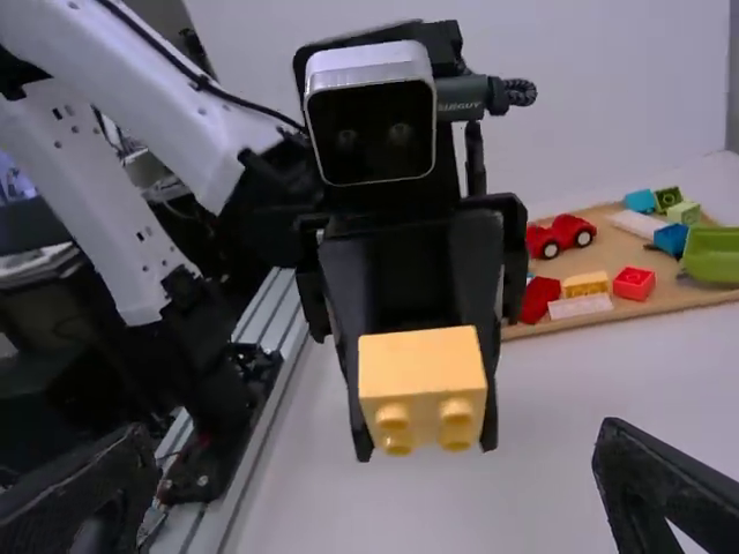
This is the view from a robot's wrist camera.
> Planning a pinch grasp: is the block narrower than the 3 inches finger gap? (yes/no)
Yes
